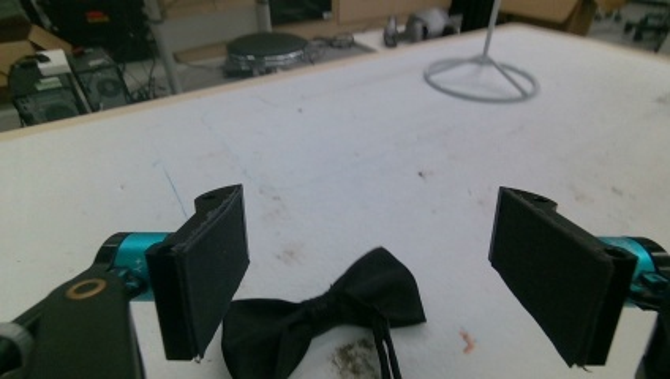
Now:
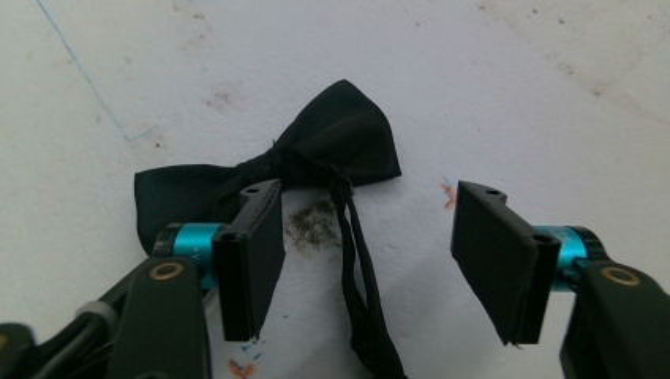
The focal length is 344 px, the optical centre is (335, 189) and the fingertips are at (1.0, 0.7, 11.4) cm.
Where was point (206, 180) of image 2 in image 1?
[275, 312]
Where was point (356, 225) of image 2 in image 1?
[392, 355]
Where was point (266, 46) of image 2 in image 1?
[323, 220]
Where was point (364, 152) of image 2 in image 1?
[397, 300]
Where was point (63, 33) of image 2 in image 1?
[184, 204]
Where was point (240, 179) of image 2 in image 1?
[304, 311]
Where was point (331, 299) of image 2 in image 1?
out of view
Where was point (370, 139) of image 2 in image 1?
[401, 291]
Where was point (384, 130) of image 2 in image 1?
[411, 284]
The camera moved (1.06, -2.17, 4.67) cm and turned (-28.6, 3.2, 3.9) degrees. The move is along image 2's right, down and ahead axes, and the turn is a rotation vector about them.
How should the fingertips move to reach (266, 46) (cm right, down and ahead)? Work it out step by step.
In image 1: (323, 220)
Lens distortion: small
With the camera's turn undone = (323, 220) rotated by (28.6, -3.2, -3.9) degrees = (297, 41)
Disparity in x = 297 − 266 = 31 px
Pixels from centre = 297 − 335 = -38 px
Depth = (focal length × move right − pixels from centre × move ahead) ÷ disparity = (344 × 1.06 − (-38) × 4.67) ÷ 31 = (364.64 − (-177.46)) ÷ 31 = 542.1 ÷ 31 = 17.5 cm
Right of the camera = (x − centre x) × depth ÷ focal length = (266 − 335) × 17.5 ÷ 344 = -3.5 cm
Down from the camera = (y − centre y) × depth ÷ focal length = (46 − 189) × 17.5 ÷ 344 = -7.3 cm
Offset = (right, down, depth) − fingertips = (-3.5, -7.3, 17.5) − (1.0, 0.7, 11.4) = (-4.5, -8.0, 6.1) cm
Is that point where the fingertips would close? no
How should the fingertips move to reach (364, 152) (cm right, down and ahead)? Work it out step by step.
In image 1: (397, 300)
Lens distortion: small
With the camera's turn undone = (397, 300) rotated by (28.6, -3.2, -3.9) degrees = (377, 120)
Disparity in y = 120 − 152 = -32 px
Pixels from centre = 120 − 189 = -69 px
Depth = (focal length × move down − pixels from centre × move ahead) ÷ disparity = (344 × (-2.17) − (-69) × 4.67) ÷ (-32) = (-746.48 − (-322.23)) ÷ (-32) = -424.25 ÷ (-32) = 13.3 cm
Right of the camera = (x − centre x) × depth ÷ focal length = (364 − 335) × 13.3 ÷ 344 = 1.1 cm
Down from the camera = (y − centre y) × depth ÷ focal length = (152 − 189) × 13.3 ÷ 344 = -1.4 cm
Offset = (right, down, depth) − fingertips = (1.1, -1.4, 13.3) − (1.0, 0.7, 11.4) = (0.1, -2.1, 1.9) cm
Is that point where the fingertips would close? no
